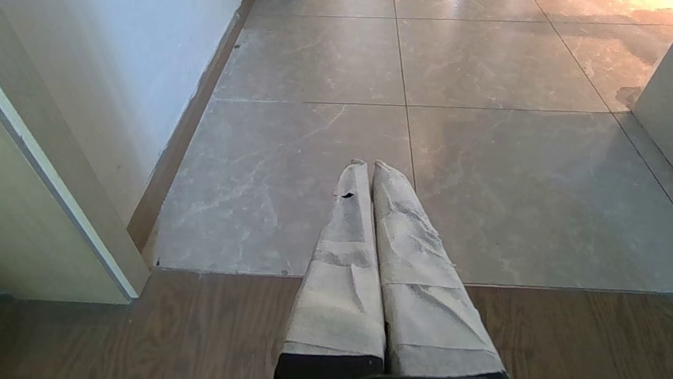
range to the spot at pixel (190, 34): 45.7 inches
more remote of the spot at pixel (73, 29) and the spot at pixel (328, 150): the spot at pixel (328, 150)
deeper object, the spot at pixel (283, 76) vs the spot at pixel (51, 48): the spot at pixel (283, 76)
the spot at pixel (555, 93) distance to camera: 52.4 inches
the spot at pixel (372, 134) z distance from camera: 46.4 inches
estimated 3D distance, the spot at pixel (73, 29) to the spot at pixel (283, 76): 30.2 inches
